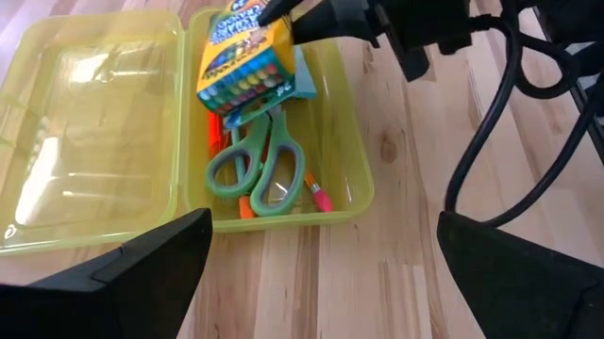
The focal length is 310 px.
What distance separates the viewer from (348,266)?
241mm

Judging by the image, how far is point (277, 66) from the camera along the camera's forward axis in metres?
0.209

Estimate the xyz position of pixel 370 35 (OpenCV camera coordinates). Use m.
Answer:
(0.052, -0.107, 0.237)

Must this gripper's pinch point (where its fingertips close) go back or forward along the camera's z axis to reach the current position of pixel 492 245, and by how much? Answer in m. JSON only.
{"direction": "back", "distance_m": 0.028}

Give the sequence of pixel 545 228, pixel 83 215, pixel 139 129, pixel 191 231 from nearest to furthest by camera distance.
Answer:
pixel 191 231 < pixel 83 215 < pixel 139 129 < pixel 545 228

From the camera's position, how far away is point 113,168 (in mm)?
245

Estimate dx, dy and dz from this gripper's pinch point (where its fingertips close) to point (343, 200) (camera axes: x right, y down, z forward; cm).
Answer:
(2.4, 0.5, 15.6)

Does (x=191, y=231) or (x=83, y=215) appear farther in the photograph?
(x=83, y=215)

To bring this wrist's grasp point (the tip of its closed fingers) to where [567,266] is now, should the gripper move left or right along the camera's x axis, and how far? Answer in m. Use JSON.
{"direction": "right", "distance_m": 0.048}

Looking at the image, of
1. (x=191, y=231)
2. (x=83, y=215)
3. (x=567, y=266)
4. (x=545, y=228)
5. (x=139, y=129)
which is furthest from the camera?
(x=545, y=228)

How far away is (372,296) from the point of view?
23.4cm

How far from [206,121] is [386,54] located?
8.81 inches

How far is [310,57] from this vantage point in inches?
13.22

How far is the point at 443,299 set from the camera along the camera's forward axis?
24.2 centimetres

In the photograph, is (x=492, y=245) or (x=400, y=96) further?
(x=400, y=96)

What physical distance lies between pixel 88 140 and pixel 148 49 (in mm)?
113

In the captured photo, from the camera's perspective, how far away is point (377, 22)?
22.9 centimetres

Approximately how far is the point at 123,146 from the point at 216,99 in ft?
0.316

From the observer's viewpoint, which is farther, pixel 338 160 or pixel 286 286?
pixel 338 160

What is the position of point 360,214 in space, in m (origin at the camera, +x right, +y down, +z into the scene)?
(0.049, 0.036, 0.263)

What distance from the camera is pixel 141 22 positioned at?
0.319 m

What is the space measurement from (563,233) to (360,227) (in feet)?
0.663

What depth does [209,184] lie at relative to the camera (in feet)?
0.769

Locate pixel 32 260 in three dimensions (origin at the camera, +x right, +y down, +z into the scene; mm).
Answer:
(-185, 61, 207)

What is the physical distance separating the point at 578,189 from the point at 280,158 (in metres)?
0.311

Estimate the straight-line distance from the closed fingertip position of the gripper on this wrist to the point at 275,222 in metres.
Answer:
0.122

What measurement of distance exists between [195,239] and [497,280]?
0.085 m
